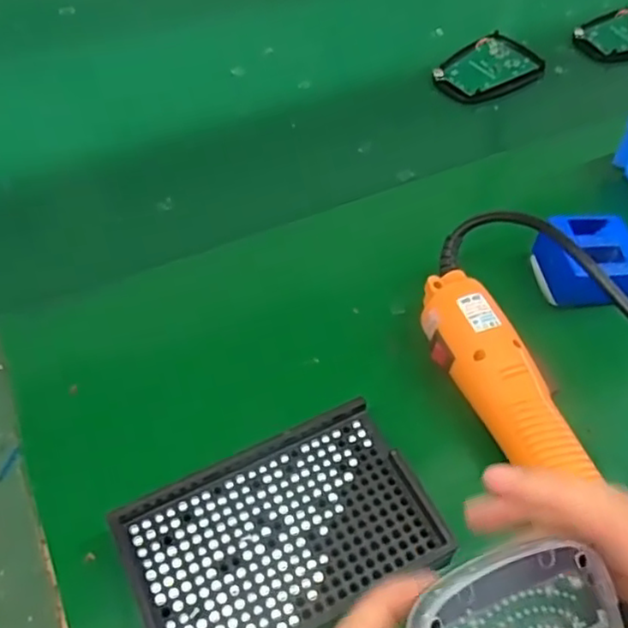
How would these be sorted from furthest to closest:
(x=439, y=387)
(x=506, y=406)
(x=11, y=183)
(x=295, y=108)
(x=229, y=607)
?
(x=295, y=108) → (x=11, y=183) → (x=439, y=387) → (x=506, y=406) → (x=229, y=607)

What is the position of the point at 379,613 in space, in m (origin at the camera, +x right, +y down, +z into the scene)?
(0.020, 0.091, 0.196)

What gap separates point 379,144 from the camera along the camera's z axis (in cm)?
50.7

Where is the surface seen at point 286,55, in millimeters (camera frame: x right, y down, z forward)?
(-22, -219, 571)

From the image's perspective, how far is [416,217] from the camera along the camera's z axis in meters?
0.47

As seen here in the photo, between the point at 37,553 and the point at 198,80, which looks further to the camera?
the point at 198,80

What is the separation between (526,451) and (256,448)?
0.14 metres

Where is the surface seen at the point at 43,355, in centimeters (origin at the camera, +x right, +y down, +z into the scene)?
(-15.3, 2.4, 38.1)

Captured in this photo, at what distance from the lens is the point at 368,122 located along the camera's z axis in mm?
519

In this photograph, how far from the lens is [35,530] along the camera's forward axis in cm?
32.1

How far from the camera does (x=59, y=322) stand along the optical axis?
0.40m

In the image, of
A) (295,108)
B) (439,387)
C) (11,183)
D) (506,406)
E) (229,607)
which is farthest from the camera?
(295,108)

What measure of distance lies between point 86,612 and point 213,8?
0.51m

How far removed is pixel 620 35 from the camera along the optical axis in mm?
590

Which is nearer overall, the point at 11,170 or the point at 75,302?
the point at 75,302

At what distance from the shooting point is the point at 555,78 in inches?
22.31

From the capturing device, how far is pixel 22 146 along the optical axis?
49.8 cm

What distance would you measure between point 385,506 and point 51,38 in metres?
0.49

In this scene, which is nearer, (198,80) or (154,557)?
(154,557)

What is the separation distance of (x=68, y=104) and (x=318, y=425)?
1.140 ft

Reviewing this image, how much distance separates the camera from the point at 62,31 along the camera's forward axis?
580mm

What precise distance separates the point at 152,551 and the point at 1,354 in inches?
6.18

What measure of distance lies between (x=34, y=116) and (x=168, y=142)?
0.339 ft
